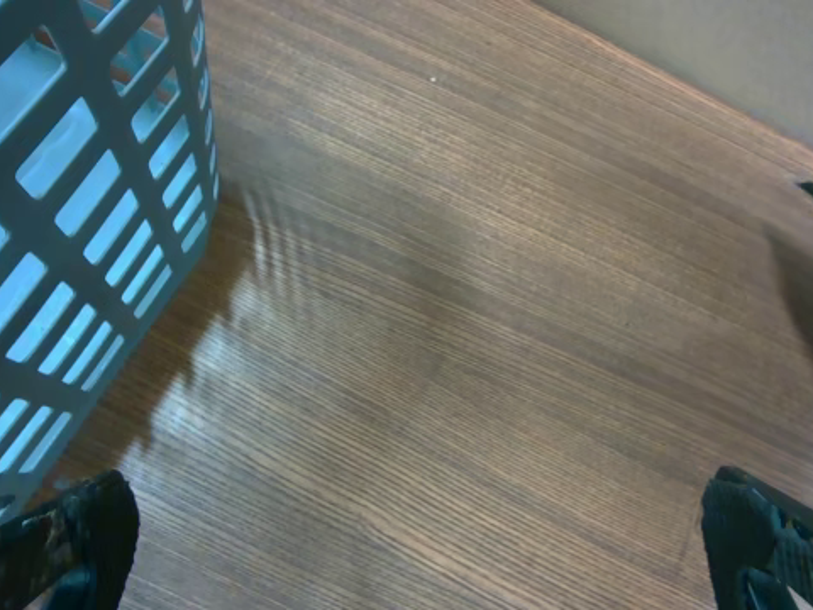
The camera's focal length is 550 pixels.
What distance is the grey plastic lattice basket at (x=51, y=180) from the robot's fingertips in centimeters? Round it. Roughly 13 cm
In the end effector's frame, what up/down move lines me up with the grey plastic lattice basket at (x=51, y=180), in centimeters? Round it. Up by 4 cm
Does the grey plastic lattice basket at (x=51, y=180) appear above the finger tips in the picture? Yes
